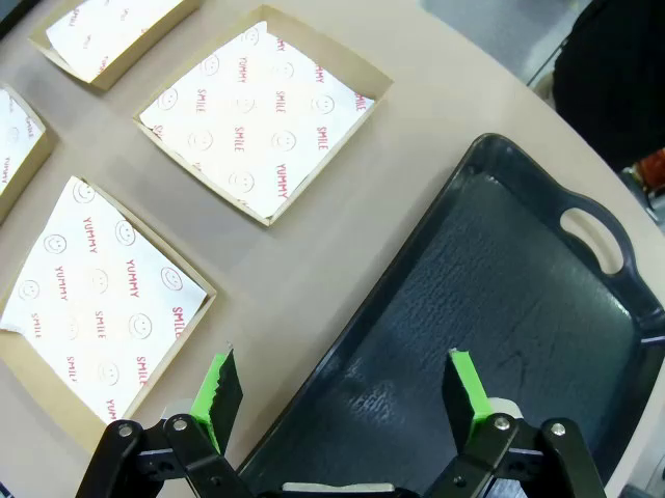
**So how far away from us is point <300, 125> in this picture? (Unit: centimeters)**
It's roughly 26.5 cm from the lens.

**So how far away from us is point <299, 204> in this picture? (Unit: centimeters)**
It's roughly 25.6 cm from the lens.

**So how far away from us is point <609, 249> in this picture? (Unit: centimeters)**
It's roughly 28.5 cm from the lens.

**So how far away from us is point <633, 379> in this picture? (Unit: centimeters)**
It's roughly 27.0 cm from the lens.

